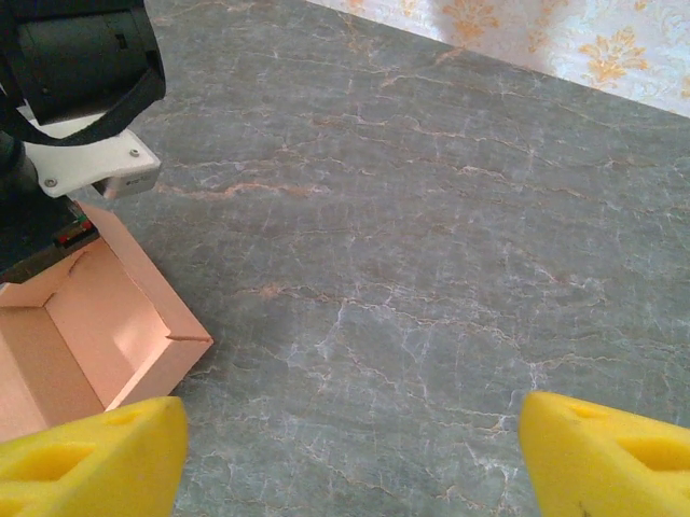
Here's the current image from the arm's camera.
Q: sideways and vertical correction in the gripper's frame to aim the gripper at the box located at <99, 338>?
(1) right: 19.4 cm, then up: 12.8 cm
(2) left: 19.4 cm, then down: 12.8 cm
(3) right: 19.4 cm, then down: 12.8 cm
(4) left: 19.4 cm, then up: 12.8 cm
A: 2
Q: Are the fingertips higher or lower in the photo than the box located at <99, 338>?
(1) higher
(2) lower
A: 2
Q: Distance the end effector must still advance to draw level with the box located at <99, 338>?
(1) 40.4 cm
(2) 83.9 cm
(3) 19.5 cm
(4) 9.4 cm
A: 3
